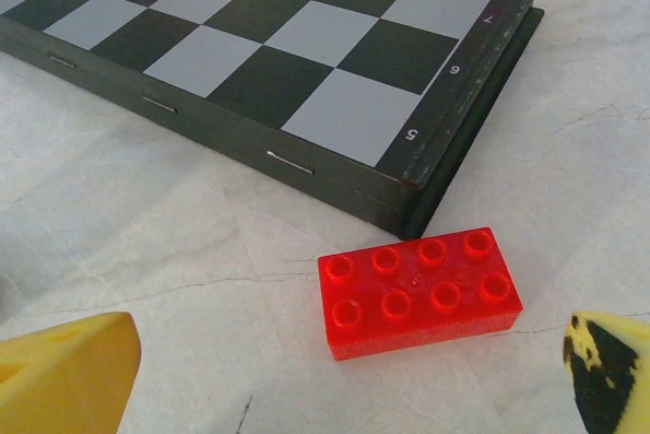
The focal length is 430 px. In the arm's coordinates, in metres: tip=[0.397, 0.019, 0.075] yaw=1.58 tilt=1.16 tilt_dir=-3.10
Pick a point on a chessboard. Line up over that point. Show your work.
Chessboard: at (273, 31)
Spot straight below the gripper: (365, 402)
Error right in the picture ≈ -0.037 m
Error up in the picture ≈ 0.152 m
Picture right, in the arm's axes = (cos(yaw), sin(yaw)) = (cos(1.58), sin(1.58)) = (-0.009, 1.000)
Picture up, in the arm's axes = (-sin(yaw), cos(yaw)) = (-1.000, -0.009)
Move = error right × picture right + error up × picture up = -0.037 × (-0.009, 1.000) + 0.152 × (-1.000, -0.009) = (-0.152, -0.038) m
Goal = tip + move = (0.397, 0.019) + (-0.152, -0.038) = (0.245, -0.019) m
Length of the move = √((-0.152)² + (-0.038)²) = 0.157 m
Lined up already (within 0.02 m)? 0.157 ≥ 0.02, so no
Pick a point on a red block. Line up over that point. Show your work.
Red block: at (420, 291)
Spot straight below the gripper: (365, 402)
Error right in the picture ≈ 0.020 m
Error up in the picture ≈ 0.029 m
Picture right, in the arm's axes = (cos(yaw), sin(yaw)) = (cos(1.58), sin(1.58)) = (-0.009, 1.000)
Picture up, in the arm's axes = (-sin(yaw), cos(yaw)) = (-1.000, -0.009)
Move = error right × picture right + error up × picture up = 0.020 × (-0.009, 1.000) + 0.029 × (-1.000, -0.009) = (-0.029, 0.020) m
Goal = tip + move = (0.397, 0.019) + (-0.029, 0.020) = (0.368, 0.039) m
Length of the move = √((-0.029)² + 0.020²) = 0.035 m
Lined up already (within 0.02 m)? 0.035 ≥ 0.02, so no
